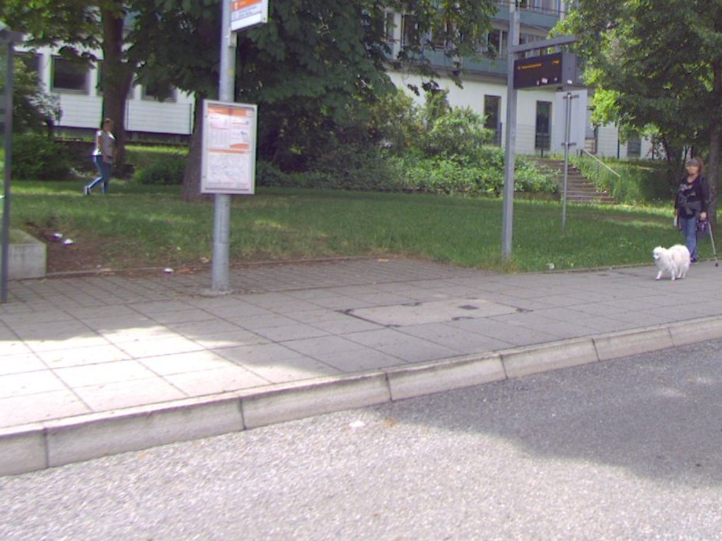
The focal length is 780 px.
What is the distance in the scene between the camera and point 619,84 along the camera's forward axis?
1519 cm

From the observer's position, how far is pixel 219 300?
294 inches

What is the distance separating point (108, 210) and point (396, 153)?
15581mm

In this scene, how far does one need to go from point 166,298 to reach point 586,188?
77.9 ft

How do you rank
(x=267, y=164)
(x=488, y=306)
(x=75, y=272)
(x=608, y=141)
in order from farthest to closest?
(x=608, y=141)
(x=267, y=164)
(x=75, y=272)
(x=488, y=306)

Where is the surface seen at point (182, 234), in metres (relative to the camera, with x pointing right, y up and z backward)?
(-2.36, 0.49, -10.71)

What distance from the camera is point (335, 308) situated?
7.22m

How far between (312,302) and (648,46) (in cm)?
1364

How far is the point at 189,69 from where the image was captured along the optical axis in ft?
44.8

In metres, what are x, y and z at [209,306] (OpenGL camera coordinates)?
(-1.32, -0.29, -7.14)

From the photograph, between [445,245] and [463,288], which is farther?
[445,245]

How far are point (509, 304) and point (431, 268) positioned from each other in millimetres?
2724

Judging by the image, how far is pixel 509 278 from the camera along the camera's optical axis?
9145 mm

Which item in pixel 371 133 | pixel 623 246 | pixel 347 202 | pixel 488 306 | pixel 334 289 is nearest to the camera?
pixel 488 306

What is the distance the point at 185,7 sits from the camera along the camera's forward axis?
1104 centimetres

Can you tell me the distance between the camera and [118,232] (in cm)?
1053

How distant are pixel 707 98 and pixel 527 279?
8.92 meters

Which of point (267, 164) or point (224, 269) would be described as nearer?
point (224, 269)

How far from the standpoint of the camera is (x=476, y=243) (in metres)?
11.5

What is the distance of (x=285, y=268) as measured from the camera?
9.76 meters

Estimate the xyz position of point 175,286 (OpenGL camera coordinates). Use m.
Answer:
(-1.88, -0.14, -8.31)

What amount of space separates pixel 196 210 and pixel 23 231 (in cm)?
272

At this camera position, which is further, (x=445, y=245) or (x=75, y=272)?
(x=445, y=245)
